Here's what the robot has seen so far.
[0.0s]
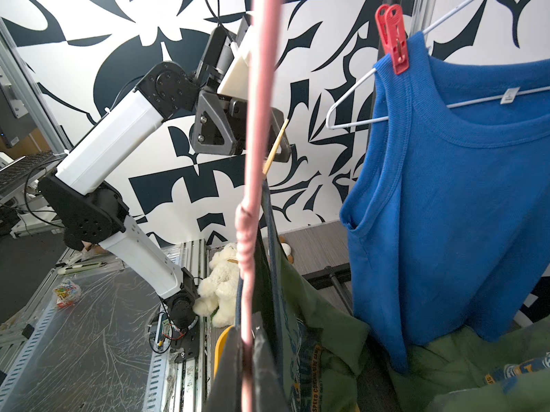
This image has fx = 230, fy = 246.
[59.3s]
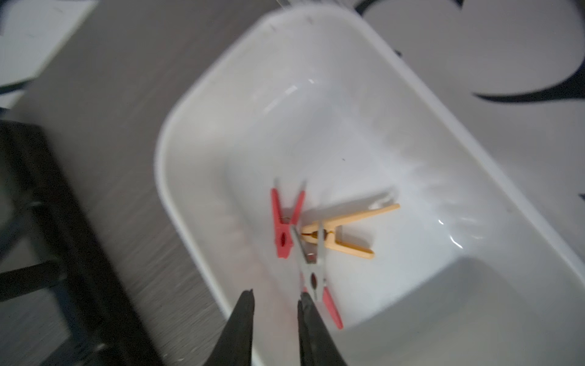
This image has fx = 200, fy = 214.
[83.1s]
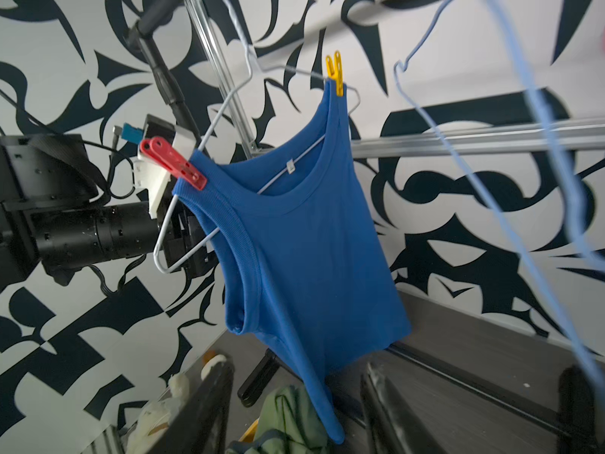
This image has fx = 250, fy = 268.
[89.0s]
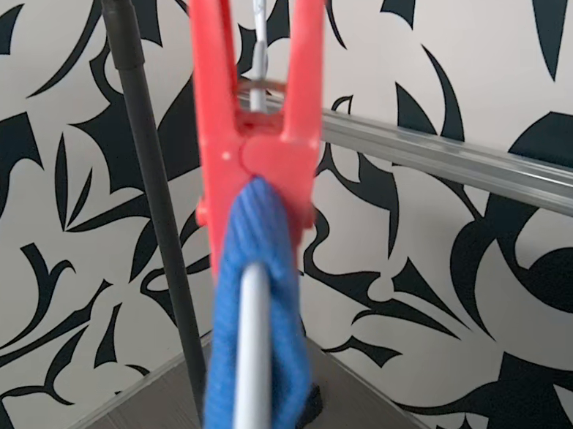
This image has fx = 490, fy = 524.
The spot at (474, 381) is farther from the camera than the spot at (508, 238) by 0.108 m.
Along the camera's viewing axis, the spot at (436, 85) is 0.539 m out.
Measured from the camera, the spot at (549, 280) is 0.543 m away.
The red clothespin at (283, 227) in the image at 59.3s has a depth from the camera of 0.174 m.
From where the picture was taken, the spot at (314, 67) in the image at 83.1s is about 0.554 m away.
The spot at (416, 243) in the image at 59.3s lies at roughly 0.159 m from the camera.
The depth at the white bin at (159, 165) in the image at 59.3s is 0.144 m.
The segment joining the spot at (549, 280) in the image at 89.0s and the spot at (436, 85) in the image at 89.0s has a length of 0.222 m.
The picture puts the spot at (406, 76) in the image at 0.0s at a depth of 0.242 m.
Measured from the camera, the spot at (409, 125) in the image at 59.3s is 0.129 m away.
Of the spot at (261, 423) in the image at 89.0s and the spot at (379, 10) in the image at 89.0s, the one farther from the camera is the spot at (379, 10) in the image at 89.0s.
